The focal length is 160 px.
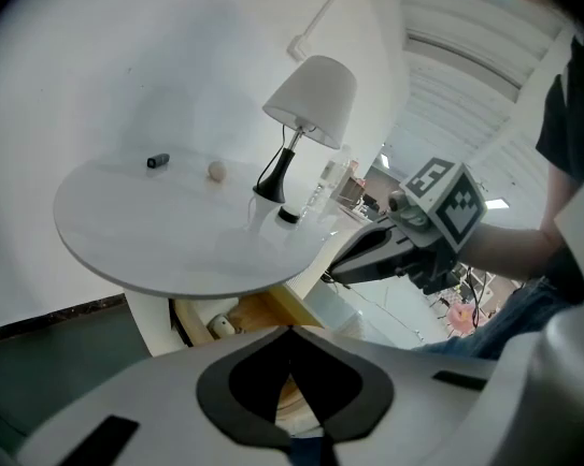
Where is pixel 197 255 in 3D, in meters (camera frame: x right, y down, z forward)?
(-0.101, 0.022, 0.157)

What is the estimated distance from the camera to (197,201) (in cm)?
24.9

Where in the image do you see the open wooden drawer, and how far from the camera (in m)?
(257,311), 0.384 m

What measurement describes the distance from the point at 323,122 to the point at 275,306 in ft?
1.442

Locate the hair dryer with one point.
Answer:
[225,323]

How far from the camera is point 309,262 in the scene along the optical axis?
24.7cm

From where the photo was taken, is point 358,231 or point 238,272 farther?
point 358,231

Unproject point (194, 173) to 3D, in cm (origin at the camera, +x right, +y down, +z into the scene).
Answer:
(-23.3, -14.7, 34.6)

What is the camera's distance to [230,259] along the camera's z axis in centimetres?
17.7

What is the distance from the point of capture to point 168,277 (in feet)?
0.385

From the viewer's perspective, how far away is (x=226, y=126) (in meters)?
0.553

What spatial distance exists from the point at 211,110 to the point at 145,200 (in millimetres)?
493

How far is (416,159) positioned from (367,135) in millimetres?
3027

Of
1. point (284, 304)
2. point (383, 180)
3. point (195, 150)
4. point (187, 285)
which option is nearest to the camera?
point (187, 285)

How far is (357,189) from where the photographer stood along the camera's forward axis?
1.809 metres

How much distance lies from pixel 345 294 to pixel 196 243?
7.161 ft

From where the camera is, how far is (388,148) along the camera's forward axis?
376.0 cm

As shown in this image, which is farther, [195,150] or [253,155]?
[253,155]

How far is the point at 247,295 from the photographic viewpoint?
0.408 meters
